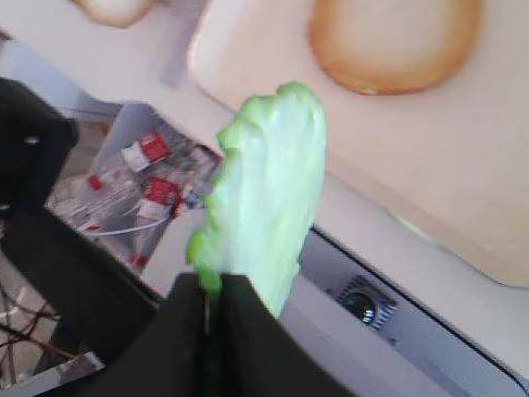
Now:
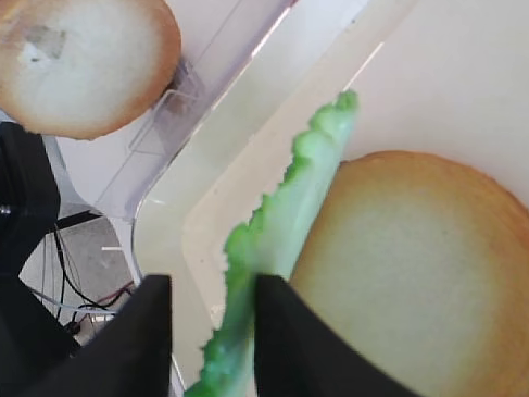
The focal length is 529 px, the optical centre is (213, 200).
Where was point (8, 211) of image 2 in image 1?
[35, 141]
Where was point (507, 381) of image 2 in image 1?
[478, 21]
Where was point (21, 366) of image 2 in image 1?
[83, 268]
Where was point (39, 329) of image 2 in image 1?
[80, 243]
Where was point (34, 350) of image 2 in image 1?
[86, 256]
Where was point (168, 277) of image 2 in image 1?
on the gripper
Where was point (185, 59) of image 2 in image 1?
out of view
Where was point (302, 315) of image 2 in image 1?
on the gripper
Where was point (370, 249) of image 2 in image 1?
out of view
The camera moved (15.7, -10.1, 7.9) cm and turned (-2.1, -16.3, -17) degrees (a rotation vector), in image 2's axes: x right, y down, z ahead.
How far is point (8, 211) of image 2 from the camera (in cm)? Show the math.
In image 1: (35, 141)
Lens distortion: small
Corrected for the turn = (35, 141) rotated by (2.1, 16.3, 17) degrees = (216, 99)
Disparity in x = 216 - 8 = 208 px
Pixels from centre = 216 - 213 = 3 px
Depth = (focal length * move right - pixels from centre * move ahead) / disparity = (529 * 15.7 - 3 * 7.9) / 208 = (8305.3 - 23.7) / 208 = 8281.6 / 208 = 39.8 cm
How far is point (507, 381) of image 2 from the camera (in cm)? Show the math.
In image 1: (478, 21)
Lens distortion: small
Corrected for the turn = (478, 21) rotated by (2.1, 16.3, 17) degrees = (768, 87)
Disparity in y = 87 - 381 = -294 px
Pixels from centre = 87 - 200 = -113 px
Depth = (focal length * move down - pixels from centre * move ahead) / disparity = (529 * (-10.1) - (-113) * 7.9) / (-294) = (-5342.9 - (-892.7)) / (-294) = -4450.2 / (-294) = 15.1 cm
